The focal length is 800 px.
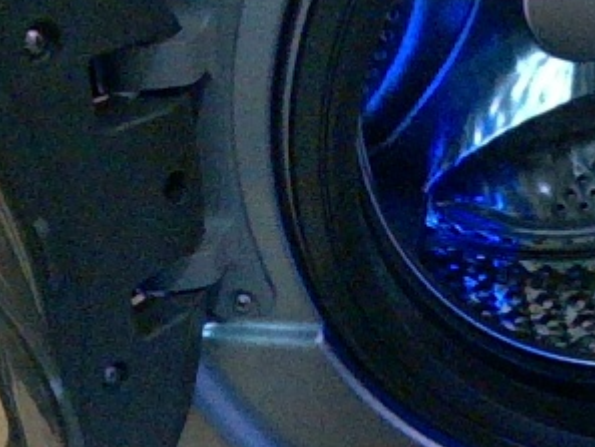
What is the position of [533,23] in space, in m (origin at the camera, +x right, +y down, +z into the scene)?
(0.212, -0.178, 0.721)

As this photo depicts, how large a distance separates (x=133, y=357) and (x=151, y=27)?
4.85 inches

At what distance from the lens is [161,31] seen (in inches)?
11.92

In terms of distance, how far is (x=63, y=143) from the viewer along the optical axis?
0.878 feet

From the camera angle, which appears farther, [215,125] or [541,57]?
[541,57]

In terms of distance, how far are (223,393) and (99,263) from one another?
136mm

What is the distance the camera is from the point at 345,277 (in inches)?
14.83

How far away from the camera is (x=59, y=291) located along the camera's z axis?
0.276 m

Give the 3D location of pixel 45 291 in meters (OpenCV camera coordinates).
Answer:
(-0.080, 0.023, 0.268)

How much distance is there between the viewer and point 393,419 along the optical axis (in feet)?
1.320

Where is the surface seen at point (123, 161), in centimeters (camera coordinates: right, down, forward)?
(-5.9, -2.1, 29.3)

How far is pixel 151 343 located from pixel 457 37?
0.506 meters

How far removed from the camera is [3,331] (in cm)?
21.3

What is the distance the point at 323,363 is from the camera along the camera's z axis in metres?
0.393

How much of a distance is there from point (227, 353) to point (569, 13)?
1.599 feet

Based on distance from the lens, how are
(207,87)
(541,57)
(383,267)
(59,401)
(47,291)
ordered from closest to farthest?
1. (59,401)
2. (47,291)
3. (207,87)
4. (383,267)
5. (541,57)

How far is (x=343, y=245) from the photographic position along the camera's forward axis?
37.1cm

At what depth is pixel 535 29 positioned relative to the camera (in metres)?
0.723

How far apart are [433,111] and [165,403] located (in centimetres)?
49.9

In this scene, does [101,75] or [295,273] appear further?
[295,273]

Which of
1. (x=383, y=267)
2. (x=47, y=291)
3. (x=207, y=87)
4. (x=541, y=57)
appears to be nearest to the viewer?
(x=47, y=291)

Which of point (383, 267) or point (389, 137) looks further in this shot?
point (389, 137)
